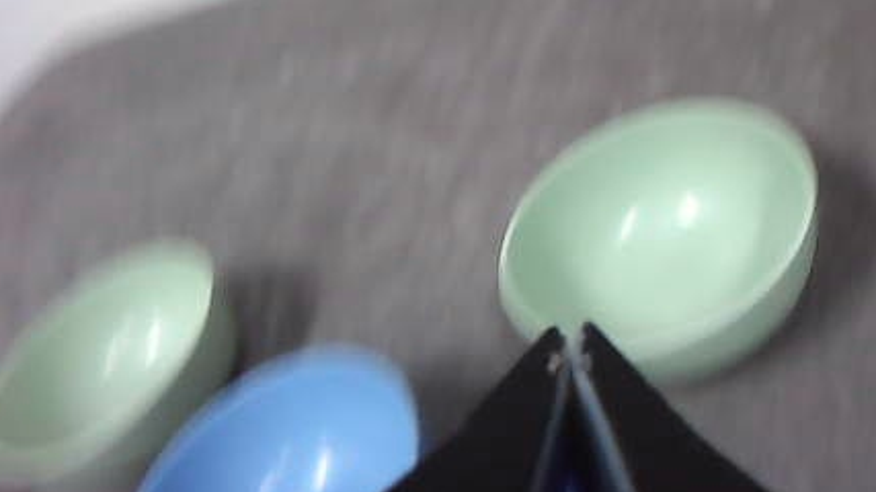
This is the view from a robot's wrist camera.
Reading the photo left to right like a line of English text, do you come to the pale green bowl located at x=667, y=234 after or before the photo's centre?
After
If the robot turns its camera a little to the right, does the pale green bowl located at x=667, y=234 move toward the middle of the view?
Yes
